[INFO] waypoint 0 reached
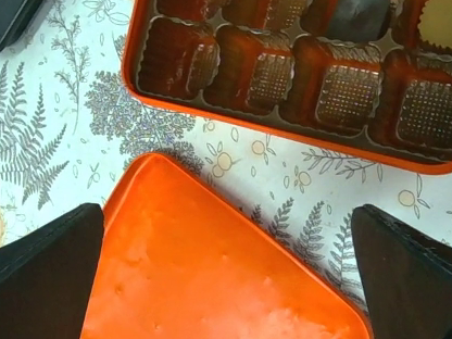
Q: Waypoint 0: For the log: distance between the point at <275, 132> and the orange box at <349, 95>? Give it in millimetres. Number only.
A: 55
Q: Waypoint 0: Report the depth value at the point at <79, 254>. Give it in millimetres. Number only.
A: 128
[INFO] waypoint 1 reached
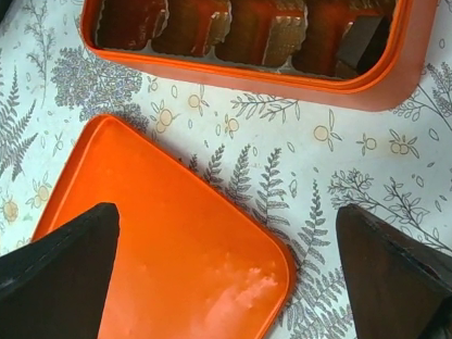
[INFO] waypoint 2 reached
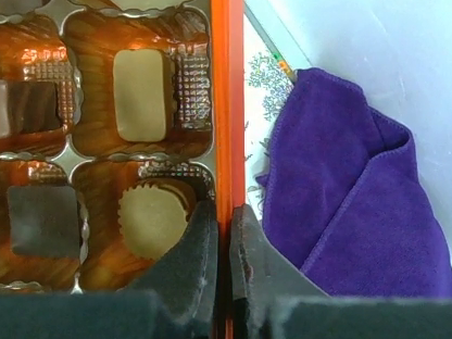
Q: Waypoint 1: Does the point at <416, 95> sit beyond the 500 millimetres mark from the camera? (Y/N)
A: N.
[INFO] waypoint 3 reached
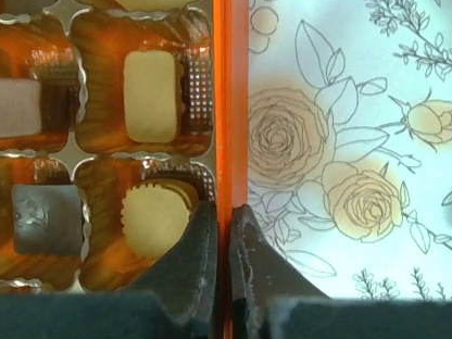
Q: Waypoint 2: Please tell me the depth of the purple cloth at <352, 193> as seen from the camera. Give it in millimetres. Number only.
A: 373
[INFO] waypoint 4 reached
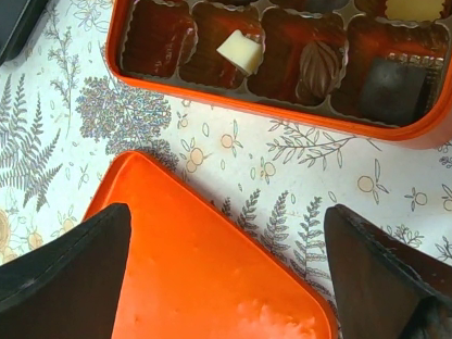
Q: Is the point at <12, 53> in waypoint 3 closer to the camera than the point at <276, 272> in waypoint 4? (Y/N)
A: Y.
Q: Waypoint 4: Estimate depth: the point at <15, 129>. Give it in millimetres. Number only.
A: 408
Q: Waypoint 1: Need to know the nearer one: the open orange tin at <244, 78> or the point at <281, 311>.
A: open orange tin at <244, 78>
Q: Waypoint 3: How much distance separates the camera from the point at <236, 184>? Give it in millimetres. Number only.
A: 134
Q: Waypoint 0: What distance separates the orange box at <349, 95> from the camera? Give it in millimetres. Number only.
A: 246
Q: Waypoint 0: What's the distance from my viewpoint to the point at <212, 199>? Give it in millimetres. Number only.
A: 291
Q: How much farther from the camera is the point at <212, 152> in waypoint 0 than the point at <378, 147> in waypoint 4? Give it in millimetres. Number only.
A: 59
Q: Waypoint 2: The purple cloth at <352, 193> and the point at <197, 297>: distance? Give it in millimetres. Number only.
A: 314
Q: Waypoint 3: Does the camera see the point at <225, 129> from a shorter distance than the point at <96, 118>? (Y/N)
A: Y.
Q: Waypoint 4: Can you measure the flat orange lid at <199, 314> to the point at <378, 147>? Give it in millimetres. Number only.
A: 146
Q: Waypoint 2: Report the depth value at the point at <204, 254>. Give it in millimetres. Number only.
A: 99
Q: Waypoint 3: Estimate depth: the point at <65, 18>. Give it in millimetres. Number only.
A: 150
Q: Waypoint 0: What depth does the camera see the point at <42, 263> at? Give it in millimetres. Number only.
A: 103
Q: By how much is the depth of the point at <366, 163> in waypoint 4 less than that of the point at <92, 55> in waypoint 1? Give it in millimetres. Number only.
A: 112
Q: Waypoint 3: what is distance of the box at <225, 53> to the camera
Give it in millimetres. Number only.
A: 117
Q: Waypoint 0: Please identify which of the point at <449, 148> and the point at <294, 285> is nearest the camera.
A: point at <449, 148>
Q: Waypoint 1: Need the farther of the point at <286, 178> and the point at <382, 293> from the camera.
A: point at <286, 178>
